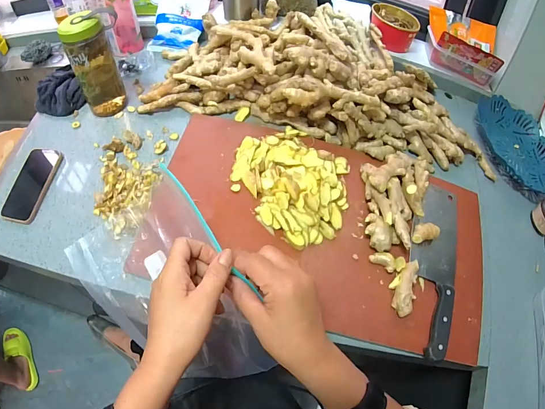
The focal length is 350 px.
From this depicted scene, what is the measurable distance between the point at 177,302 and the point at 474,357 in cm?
43.4

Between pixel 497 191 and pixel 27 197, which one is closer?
pixel 27 197

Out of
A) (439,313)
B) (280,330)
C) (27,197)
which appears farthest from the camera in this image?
(27,197)

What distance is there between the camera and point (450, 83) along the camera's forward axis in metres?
0.73

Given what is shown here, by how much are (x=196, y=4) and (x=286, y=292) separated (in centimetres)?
68.4

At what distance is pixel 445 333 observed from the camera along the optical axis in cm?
42.0

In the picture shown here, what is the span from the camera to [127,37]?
25.94 inches

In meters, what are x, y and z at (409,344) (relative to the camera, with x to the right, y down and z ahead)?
(0.196, 0.178, 0.426)

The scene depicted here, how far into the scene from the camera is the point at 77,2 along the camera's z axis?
586 mm

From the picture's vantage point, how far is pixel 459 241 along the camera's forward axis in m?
0.52

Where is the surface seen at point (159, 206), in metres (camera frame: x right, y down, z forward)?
(-0.150, 0.002, 0.454)

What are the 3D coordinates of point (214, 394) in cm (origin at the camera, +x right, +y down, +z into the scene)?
(-7.8, 29.3, 48.4)

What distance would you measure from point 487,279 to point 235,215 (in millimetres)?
426

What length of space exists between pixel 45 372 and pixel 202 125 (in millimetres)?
1091

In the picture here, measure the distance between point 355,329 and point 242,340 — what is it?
0.15m

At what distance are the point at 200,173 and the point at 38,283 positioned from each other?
1025 mm

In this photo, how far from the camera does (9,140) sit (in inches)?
29.51

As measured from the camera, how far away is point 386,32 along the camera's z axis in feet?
2.18

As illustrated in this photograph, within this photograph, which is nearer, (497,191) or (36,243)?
(36,243)

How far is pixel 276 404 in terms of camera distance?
47.3 cm

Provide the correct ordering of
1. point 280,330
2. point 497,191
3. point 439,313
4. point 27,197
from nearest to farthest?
point 280,330 → point 439,313 → point 27,197 → point 497,191

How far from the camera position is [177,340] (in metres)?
0.28
